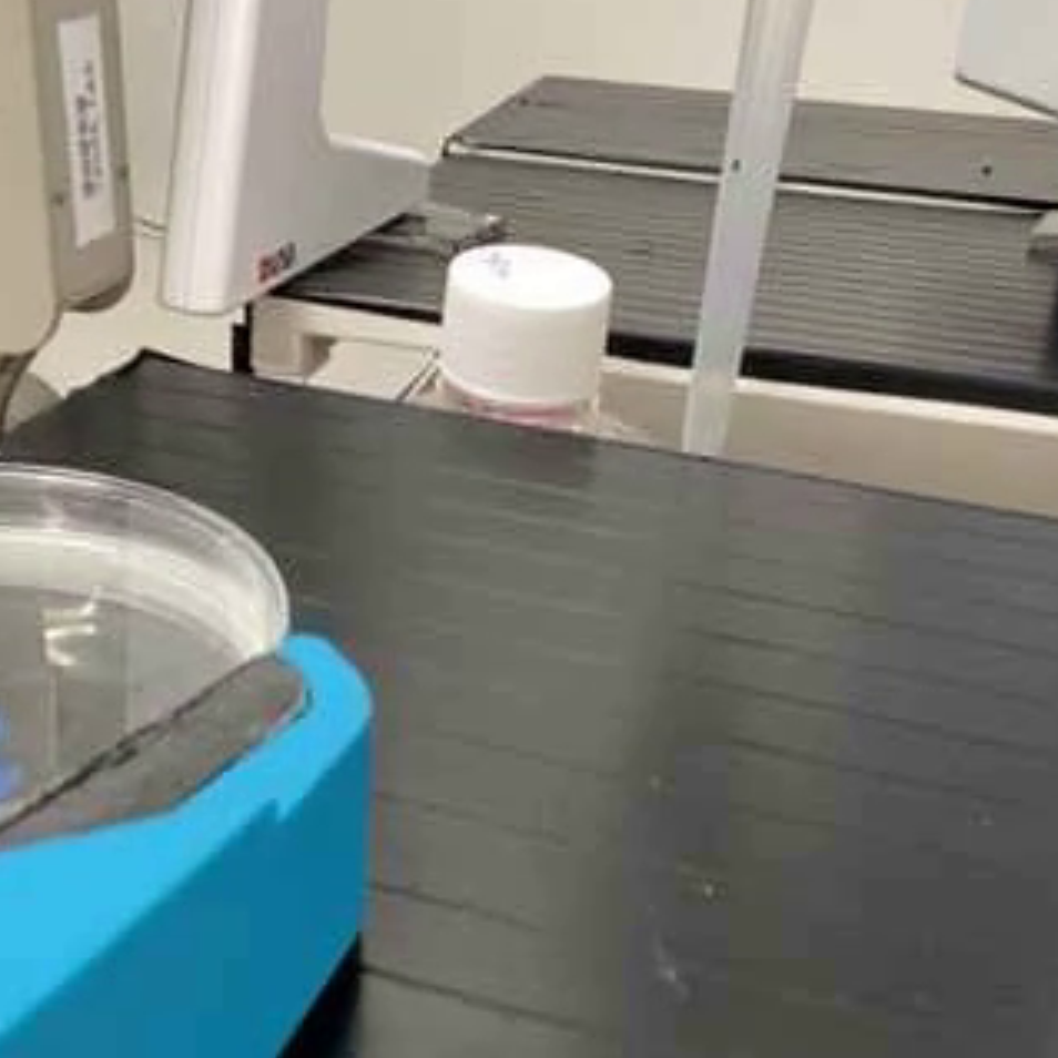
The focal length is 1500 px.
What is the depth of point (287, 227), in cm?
40.9
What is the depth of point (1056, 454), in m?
0.382
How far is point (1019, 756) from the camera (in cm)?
22.5
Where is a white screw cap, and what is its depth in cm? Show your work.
Pixel: (527, 307)
Endpoints: (445, 320), (604, 334)
Apparent span = √((604 − 445)² + (334 − 320)²) = 160 px
True span ≈ 3.6 cm
Distance from the camera = focal length × true span ÷ apparent span = 1500 × 3.6 ÷ 160 = 33.8 cm
